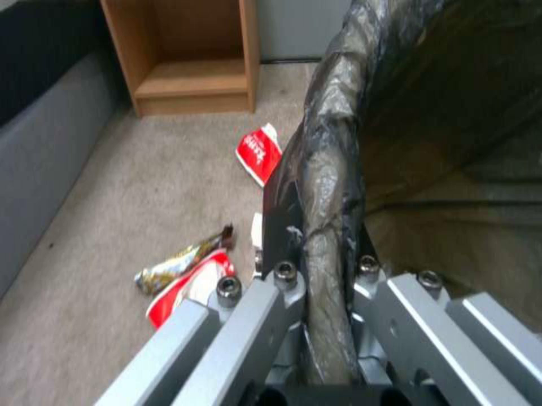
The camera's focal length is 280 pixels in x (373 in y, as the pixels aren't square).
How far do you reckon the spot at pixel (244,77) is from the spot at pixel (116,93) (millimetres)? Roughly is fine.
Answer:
432
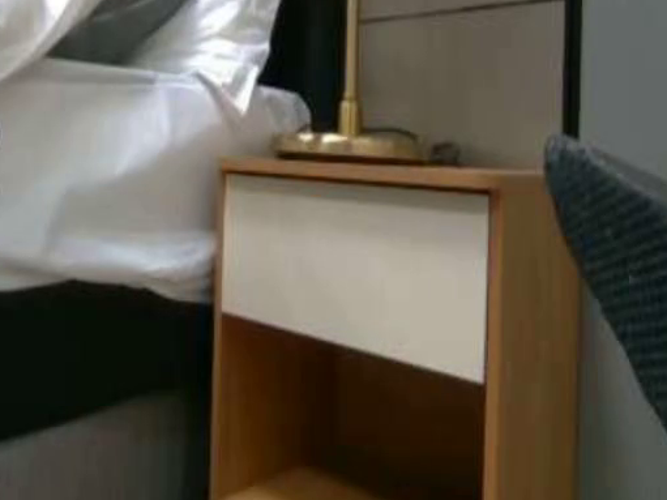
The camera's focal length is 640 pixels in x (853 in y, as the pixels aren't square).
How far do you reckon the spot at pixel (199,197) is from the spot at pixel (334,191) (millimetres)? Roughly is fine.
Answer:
213
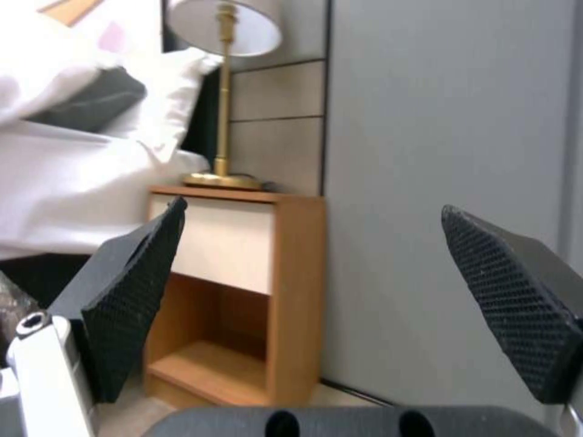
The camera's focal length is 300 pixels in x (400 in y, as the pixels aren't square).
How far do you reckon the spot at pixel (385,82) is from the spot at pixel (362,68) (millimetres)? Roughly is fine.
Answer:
73
